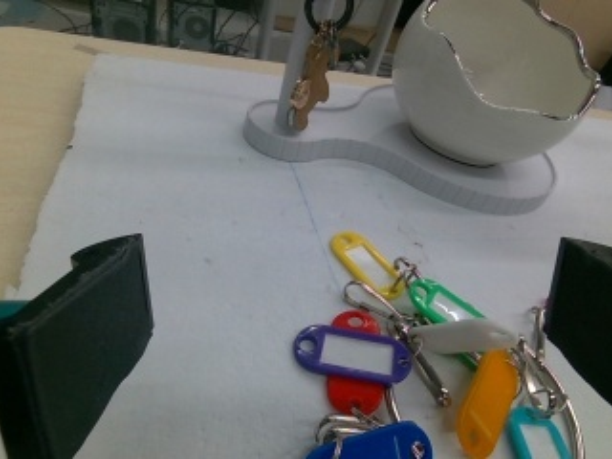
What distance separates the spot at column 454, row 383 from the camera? The camera is 6.9 inches from the spot at column 454, row 383.
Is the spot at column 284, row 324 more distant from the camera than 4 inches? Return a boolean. True
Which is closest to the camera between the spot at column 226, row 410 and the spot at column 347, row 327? The spot at column 226, row 410, it seems.
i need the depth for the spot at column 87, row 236 Close to 7.4 inches.
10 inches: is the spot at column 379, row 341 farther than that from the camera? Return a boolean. False
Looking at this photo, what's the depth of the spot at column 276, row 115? About 11.0 inches from the camera.
